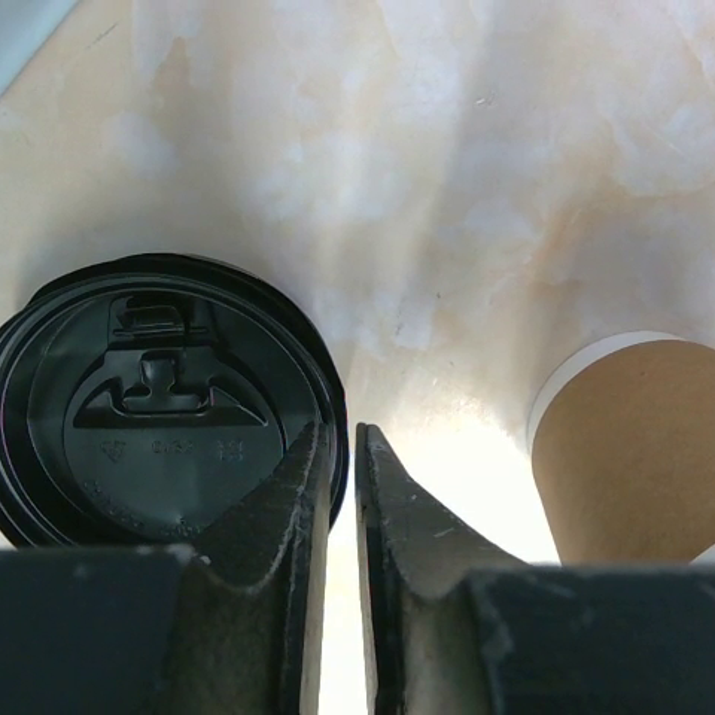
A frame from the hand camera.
<question>Tell me whether the jaws would still fall short of the black lid once pushed 0.7 centimetres along their axis. Answer yes or no.</question>
<answer>yes</answer>
<question>L/R offset to the black lid from the tips (centimetres)? Answer in a sentence.</question>
<answer>Seen from the wrist camera, the black lid is offset from the fingertips by 4.7 centimetres left.</answer>
